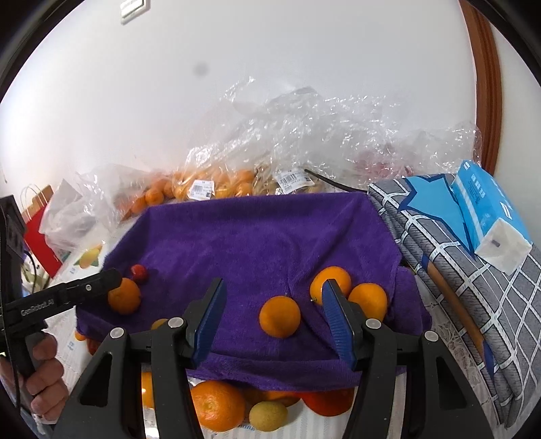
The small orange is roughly three centimetres across.
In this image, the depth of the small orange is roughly fourteen centimetres.
